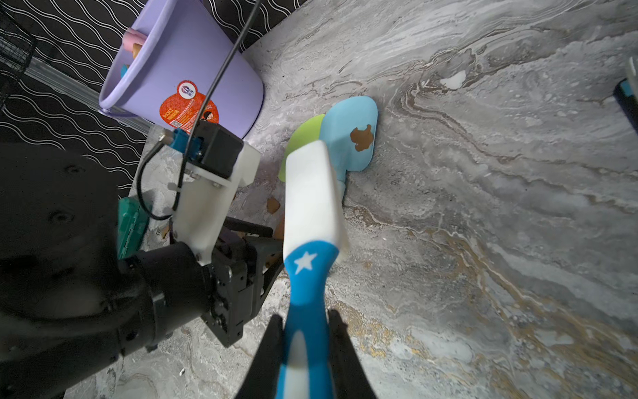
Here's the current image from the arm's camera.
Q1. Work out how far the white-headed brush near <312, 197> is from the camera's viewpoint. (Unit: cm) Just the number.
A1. 14.0

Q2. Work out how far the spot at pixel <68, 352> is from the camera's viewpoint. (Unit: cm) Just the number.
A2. 10.4

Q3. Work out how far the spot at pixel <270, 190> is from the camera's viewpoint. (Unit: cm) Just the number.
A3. 32.7

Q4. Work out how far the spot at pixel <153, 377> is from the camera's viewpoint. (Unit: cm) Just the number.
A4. 33.7

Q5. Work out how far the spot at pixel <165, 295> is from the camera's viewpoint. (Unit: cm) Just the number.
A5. 14.6

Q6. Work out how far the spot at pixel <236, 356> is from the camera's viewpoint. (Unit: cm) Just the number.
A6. 27.1

